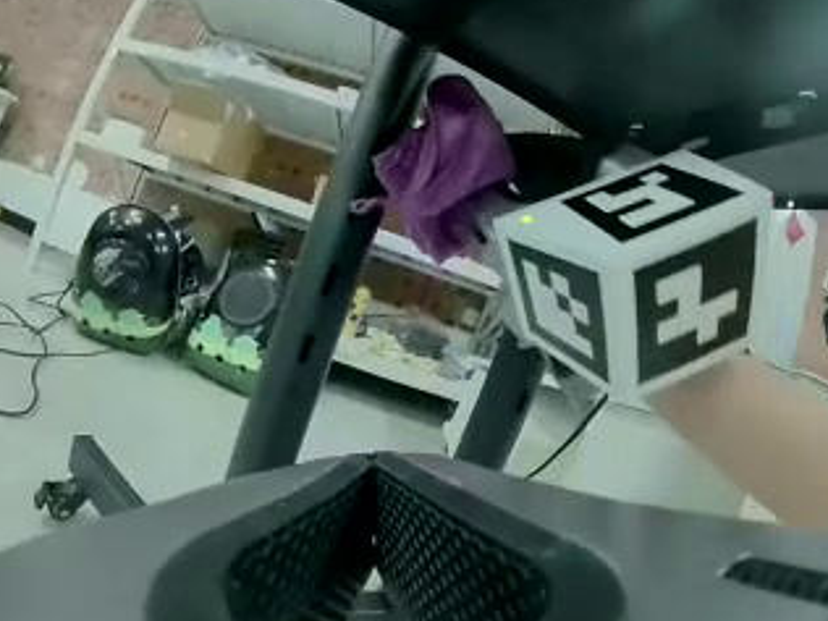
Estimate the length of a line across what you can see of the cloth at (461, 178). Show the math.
Real size ~ 7.1 cm
Edges: (403, 135), (496, 203)
Size in the image = sqrt((496 - 403)**2 + (203 - 135)**2) = 115 px
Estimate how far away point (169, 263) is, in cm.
103.9
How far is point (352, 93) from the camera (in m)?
1.39
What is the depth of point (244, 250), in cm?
174.8
